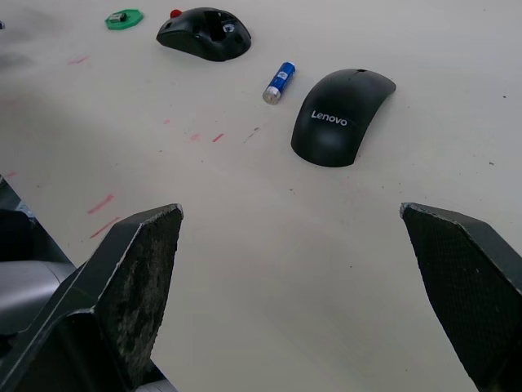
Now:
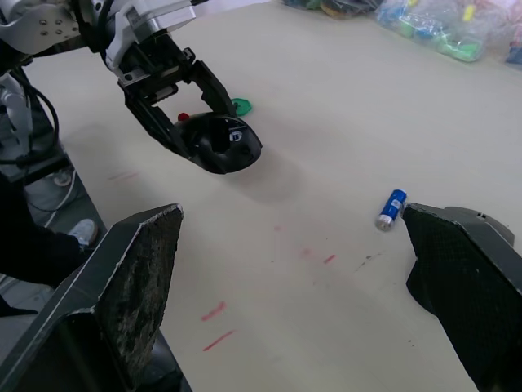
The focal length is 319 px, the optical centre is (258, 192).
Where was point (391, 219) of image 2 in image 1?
[278, 90]
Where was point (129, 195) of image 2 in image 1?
[9, 120]
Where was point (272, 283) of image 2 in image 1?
[158, 169]
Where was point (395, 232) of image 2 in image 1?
[283, 104]
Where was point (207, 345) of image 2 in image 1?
[93, 233]
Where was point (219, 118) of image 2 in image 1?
moved
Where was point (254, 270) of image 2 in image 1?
[142, 161]
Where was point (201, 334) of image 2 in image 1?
[87, 226]
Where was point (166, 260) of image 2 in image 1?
on the gripper
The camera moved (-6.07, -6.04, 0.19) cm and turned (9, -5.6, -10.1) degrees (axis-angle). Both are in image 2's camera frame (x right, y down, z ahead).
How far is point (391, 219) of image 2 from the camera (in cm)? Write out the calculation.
In image 1: (278, 90)
Lens distortion: small
Without the rotation = (278, 90) rotated by (-9, 5.6, 10.1) degrees = (321, 149)
Parallax in x = 321 − 391 = -70 px
Pixels from centre = 321 − 258 = 63 px
Depth = (focal length × move right − pixels from centre × move ahead) / parallax = (319 × (-6.07) − 63 × 0.19) / (-70) = (-1936.33 − 11.97) / (-70) = -1948.3 / (-70) = 27.8 cm
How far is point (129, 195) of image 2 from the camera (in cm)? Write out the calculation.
In image 1: (9, 120)
Lens distortion: small
Without the rotation = (9, 120) rotated by (-9, 5.6, 10.1) degrees = (73, 138)
Parallax in y = 138 − 195 = -57 px
Pixels from centre = 138 − 192 = -54 px
Depth = (focal length × move down − pixels from centre × move ahead) / parallax = (319 × (-6.04) − (-54) × 0.19) / (-57) = (-1926.76 − (-10.26)) / (-57) = -1916.5 / (-57) = 33.6 cm
